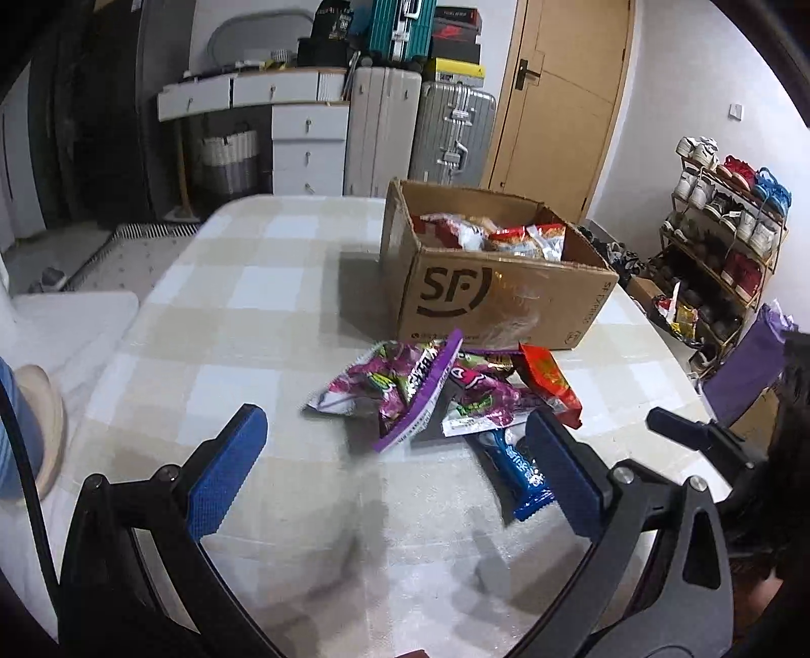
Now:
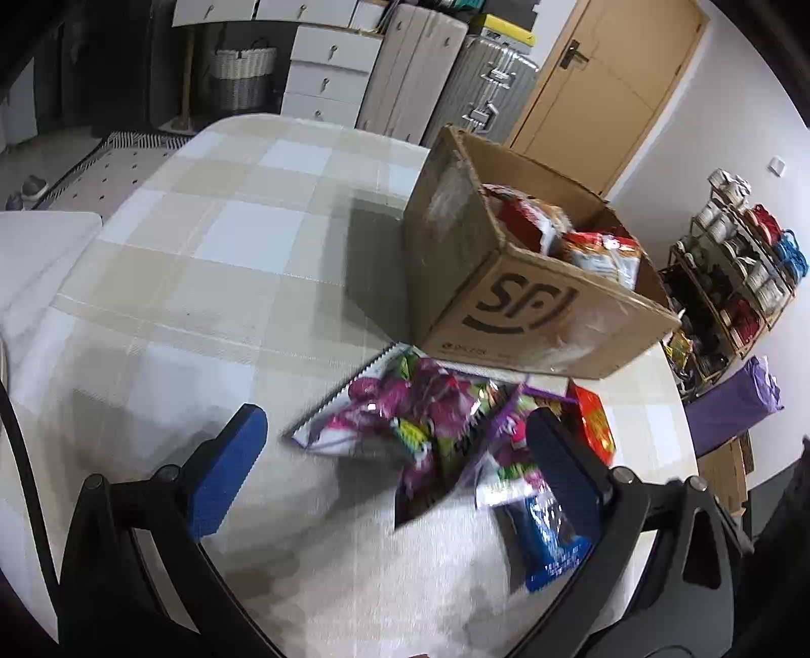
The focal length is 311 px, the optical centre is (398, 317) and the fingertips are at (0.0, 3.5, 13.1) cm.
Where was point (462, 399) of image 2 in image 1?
[412, 352]
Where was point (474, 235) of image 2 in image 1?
[407, 250]
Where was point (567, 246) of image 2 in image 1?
[494, 244]
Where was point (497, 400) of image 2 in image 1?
[438, 351]
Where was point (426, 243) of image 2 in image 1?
[390, 269]
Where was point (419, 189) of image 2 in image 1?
[384, 233]
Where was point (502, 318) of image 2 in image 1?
[444, 303]
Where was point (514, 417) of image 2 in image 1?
[463, 368]
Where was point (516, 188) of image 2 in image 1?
[452, 213]
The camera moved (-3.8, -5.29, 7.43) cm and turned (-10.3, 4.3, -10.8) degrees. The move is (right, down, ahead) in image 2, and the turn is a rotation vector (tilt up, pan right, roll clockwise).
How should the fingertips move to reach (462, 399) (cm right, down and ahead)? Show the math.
Match in image 1: (412, 352)
Lens distortion: small
With the camera's turn undone = (412, 352) rotated by (10.3, -4.3, 10.8) degrees = (387, 296)
Shift in y = 296 − 399 = -103 px
Pixels from centre = 296 − 317 = -21 px
Depth = (focal length × move down − pixels from centre × move ahead) / shift = (311 × (-5.29) − (-21) × 7.43) / (-103) = (-1645.19 − (-156.03)) / (-103) = -1489.16 / (-103) = 14.5 cm
Right of the camera ≈ 3.1 cm
Down from the camera ≈ 4.0 cm
From the fingertips = (right, down, depth) − fingertips = (3.1, 4.0, 14.5) − (0.0, 3.5, 13.1) = (3.1, 0.5, 1.4) cm
Would closing now pinch that exact spot? maybe
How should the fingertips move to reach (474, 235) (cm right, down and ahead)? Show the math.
Match in image 1: (407, 250)
Lens distortion: small
With the camera's turn undone = (407, 250) rotated by (10.3, -4.3, 10.8) degrees = (402, 190)
Shift in x = 402 − 474 = -72 px
Pixels from centre = 402 − 398 = 4 px
Depth = (focal length × move right − pixels from centre × move ahead) / shift = (311 × (-3.8) − 4 × 7.43) / (-72) = (-1181.8 − 29.72) / (-72) = -1211.52 / (-72) = 16.8 cm
Right of the camera ≈ 4.3 cm
Down from the camera ≈ -4.6 cm
From the fingertips = (right, down, depth) − fingertips = (4.3, -4.6, 16.8) − (0.0, 3.5, 13.1) = (4.3, -8.1, 3.7) cm
Would closing now pinch that exact spot? no
